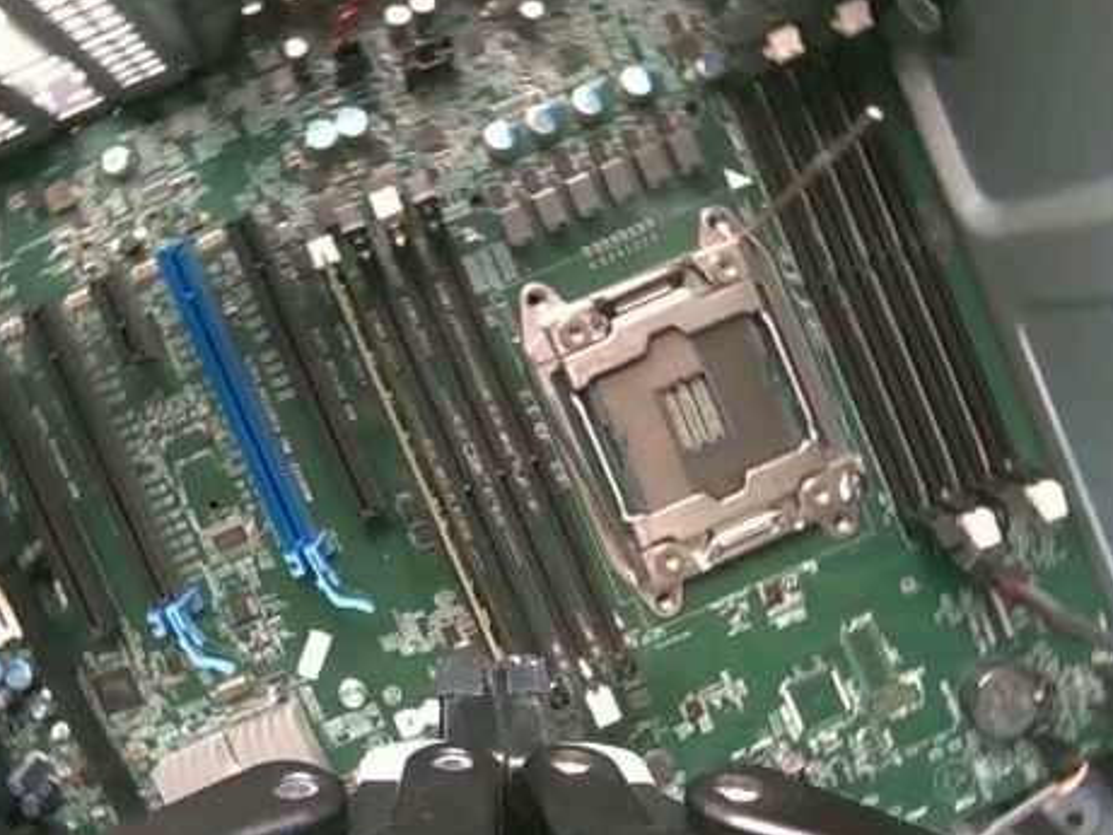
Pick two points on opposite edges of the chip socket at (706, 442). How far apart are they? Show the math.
Real size ≈ 8.3 cm
Endpoints: (637, 278), (752, 549)
Apparent size = √((752 − 637)² + (549 − 278)²) = 294 px
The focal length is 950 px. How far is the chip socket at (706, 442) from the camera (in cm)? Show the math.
Distance = focal length × real size / apparent size = 950 × 8.3 / 294 = 26.8 cm
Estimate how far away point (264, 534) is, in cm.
27.1
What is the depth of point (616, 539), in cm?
26.4
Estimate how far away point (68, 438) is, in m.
0.269
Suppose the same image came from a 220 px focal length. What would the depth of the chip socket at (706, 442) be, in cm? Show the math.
Distance = focal length × real size / apparent size = 220 × 8.3 / 294 = 6.2 cm
